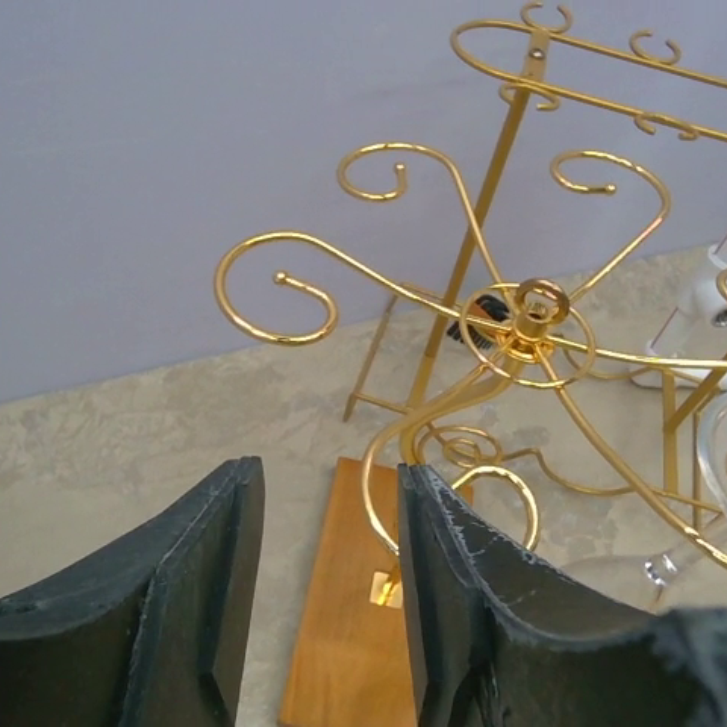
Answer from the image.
Q1. What's the fingertip-to-target distance if the target is the gold rack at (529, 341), in centimeters?
A1. About 14.4 cm.

